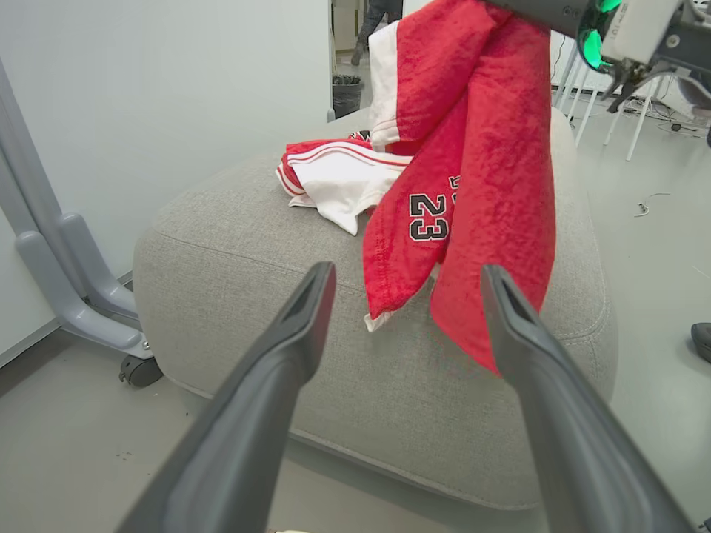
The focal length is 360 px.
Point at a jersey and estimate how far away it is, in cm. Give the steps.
Location: (492, 148)
Edges: (393, 183), (553, 190)
Size in pixels = sqrt((553 - 393)^2 + (190 - 183)^2) = 160 px
True size ≈ 11.7 cm
Distance from the camera = focal length * true size / size in pixels = 360 * 11.7 / 160 = 26.3 cm
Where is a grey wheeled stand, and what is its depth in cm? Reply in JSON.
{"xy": [71, 295], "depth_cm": 59.2}
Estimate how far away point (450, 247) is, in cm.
26.4
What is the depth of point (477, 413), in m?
0.321
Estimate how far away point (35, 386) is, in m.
0.560
